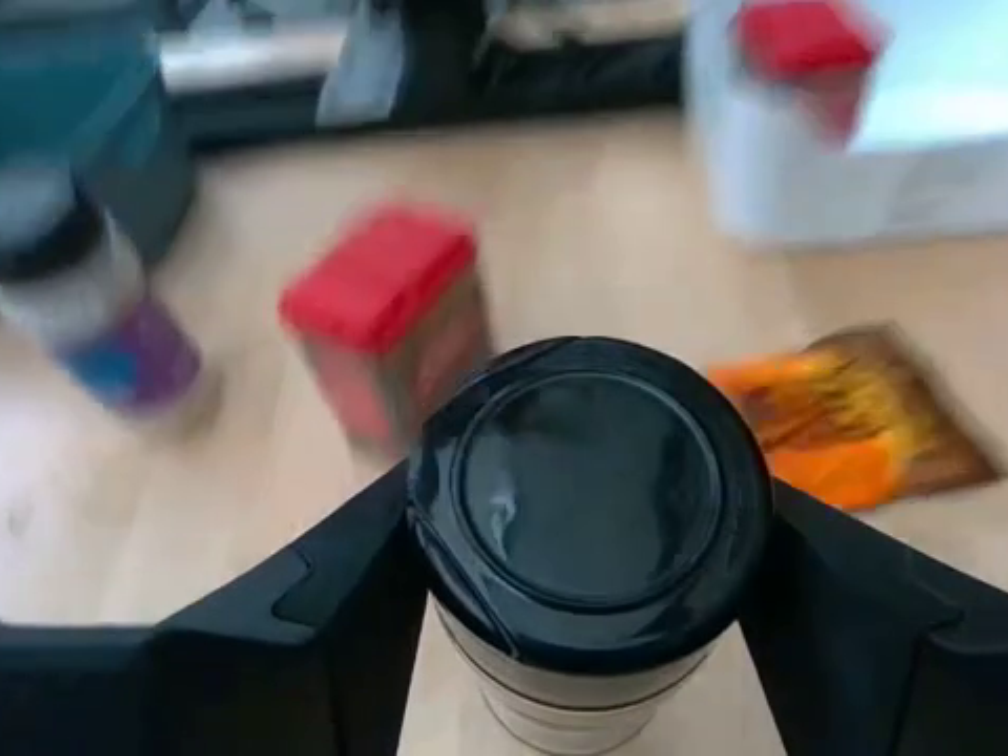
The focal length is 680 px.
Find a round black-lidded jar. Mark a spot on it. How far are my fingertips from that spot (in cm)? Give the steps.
Where the fingertips would meet: pixel (574, 503), depth ~ 11.0 cm
Round black-lidded jar: pixel (593, 481), depth ~ 8.1 cm
Forward = object depth - fingertip depth = 8.1 - 11.0 = -2.9 cm
Right of the fingertips ~ 0.0 cm
Down from the fingertips ~ -0.8 cm
Straight-line distance = sqrt(forward**2 + right**2 + down**2) = sqrt((-2.9)**2 + 0.0**2 + (-0.8)**2) = 3.0 cm
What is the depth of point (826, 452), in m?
0.24
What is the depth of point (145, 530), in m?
0.27
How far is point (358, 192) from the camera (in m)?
0.40
